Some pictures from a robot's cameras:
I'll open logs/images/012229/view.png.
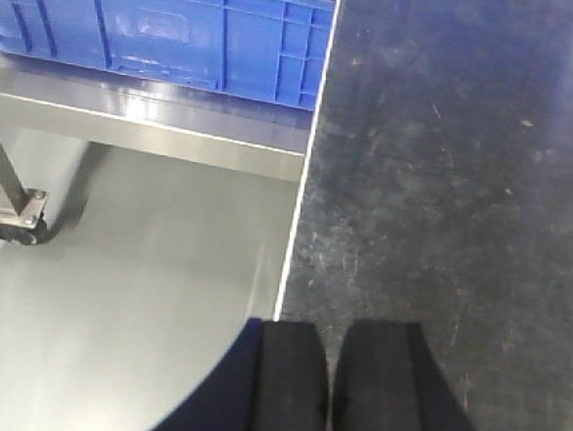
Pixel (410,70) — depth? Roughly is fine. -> 12 inches
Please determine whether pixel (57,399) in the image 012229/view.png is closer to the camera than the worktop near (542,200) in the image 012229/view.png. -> no
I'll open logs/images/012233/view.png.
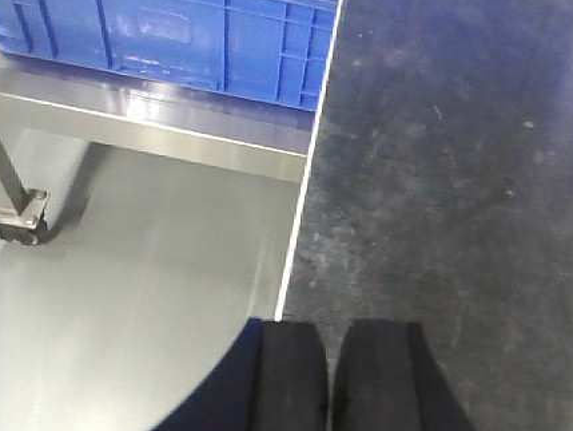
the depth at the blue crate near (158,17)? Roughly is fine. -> 29 inches
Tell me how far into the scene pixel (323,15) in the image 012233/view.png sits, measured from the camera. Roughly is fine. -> 27 inches
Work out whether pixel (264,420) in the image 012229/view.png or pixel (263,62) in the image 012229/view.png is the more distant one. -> pixel (263,62) in the image 012229/view.png
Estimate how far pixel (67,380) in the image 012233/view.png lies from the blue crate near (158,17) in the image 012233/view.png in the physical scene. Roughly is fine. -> 24 inches
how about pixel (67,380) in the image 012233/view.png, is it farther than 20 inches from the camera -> yes
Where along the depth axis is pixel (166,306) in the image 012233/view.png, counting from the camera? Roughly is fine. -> 45 inches
